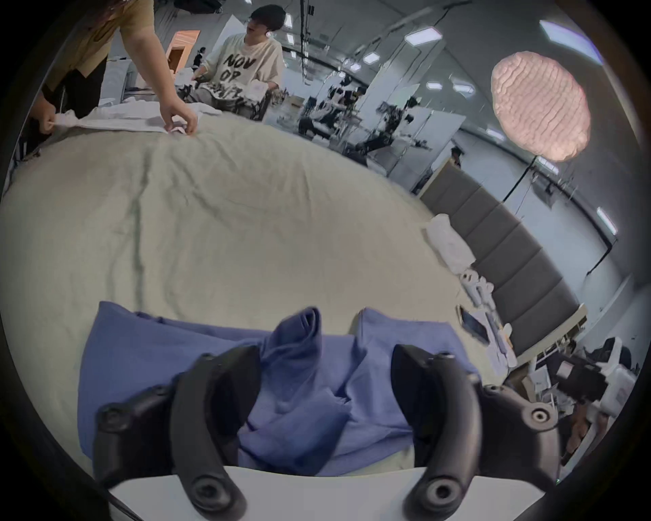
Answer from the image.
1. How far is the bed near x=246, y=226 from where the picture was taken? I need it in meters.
Depth: 0.244 m.
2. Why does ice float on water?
Ice floats because it is less dense than liquid water.
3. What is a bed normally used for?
It is used for sleeping or resting on.
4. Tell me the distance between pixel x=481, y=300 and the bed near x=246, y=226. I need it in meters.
My estimate is 0.807 m.
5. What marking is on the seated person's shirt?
It has large dark lettering printed on the front.
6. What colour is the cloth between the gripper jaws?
Blue-purple
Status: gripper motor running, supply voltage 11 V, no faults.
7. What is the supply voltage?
11 V
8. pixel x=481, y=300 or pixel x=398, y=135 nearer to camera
Going with pixel x=481, y=300.
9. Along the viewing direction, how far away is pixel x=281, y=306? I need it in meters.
About 0.192 m from the camera.
